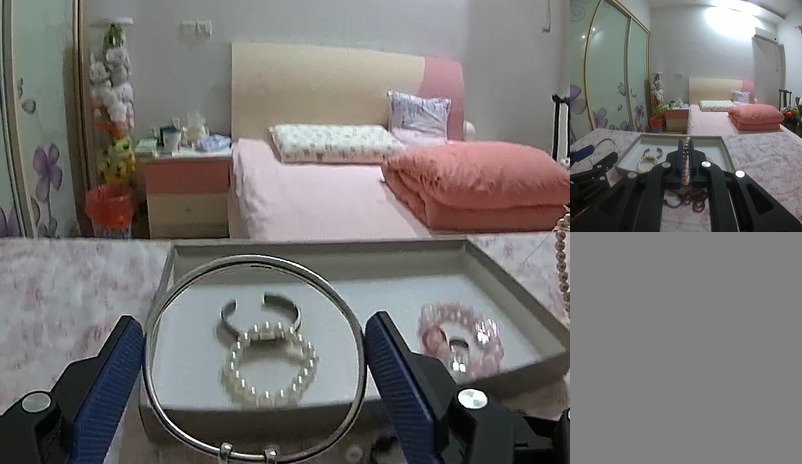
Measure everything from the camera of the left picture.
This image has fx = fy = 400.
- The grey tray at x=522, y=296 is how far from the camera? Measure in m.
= 0.33
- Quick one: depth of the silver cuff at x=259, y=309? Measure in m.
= 0.35
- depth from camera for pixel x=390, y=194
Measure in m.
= 1.60
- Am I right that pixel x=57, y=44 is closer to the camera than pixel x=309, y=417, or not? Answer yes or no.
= No
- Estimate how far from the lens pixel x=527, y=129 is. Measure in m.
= 2.58
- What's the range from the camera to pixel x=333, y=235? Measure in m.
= 1.23
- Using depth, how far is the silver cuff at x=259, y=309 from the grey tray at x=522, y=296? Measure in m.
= 0.25
